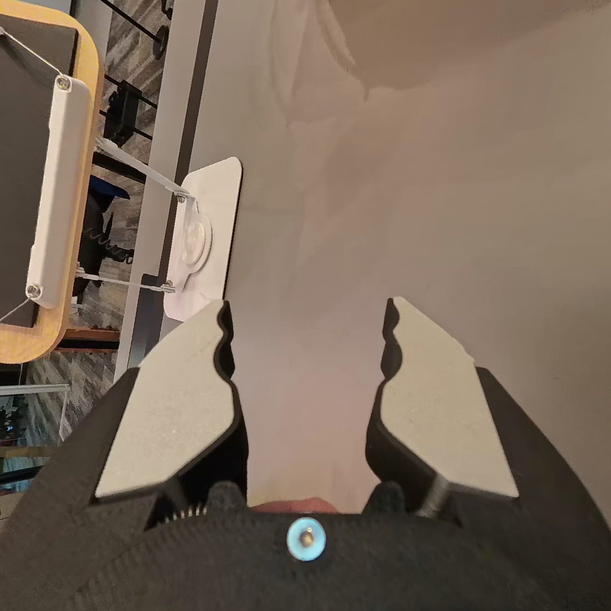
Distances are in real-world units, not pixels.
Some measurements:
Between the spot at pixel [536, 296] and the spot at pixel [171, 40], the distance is 0.770 m.
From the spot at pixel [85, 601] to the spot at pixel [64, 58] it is 0.431 m.
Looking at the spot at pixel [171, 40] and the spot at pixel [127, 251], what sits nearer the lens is the spot at pixel [171, 40].
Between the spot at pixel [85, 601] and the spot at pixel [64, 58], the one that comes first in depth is the spot at pixel [85, 601].
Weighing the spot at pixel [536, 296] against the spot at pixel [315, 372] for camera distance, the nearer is the spot at pixel [536, 296].
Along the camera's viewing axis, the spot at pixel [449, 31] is 0.241 m out.
